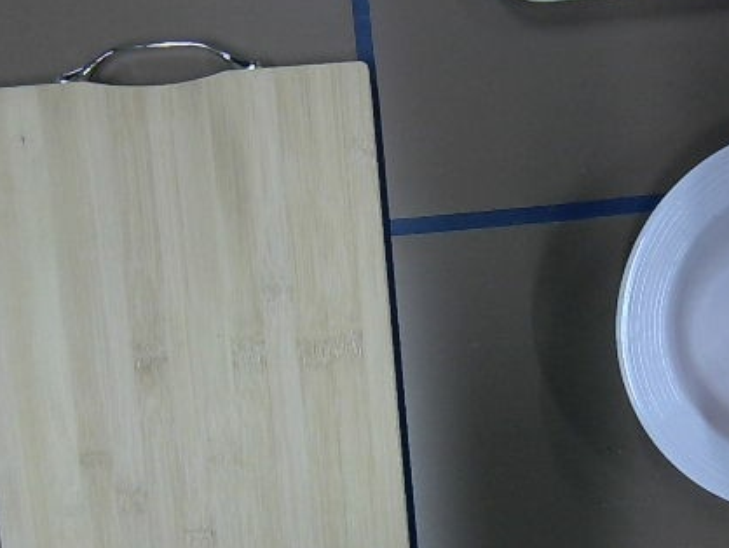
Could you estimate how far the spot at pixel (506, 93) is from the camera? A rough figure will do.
47 centimetres
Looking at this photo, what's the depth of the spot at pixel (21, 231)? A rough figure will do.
49 centimetres
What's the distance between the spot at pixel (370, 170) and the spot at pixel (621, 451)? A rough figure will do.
23 centimetres
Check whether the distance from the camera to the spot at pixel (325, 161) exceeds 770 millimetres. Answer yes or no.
no
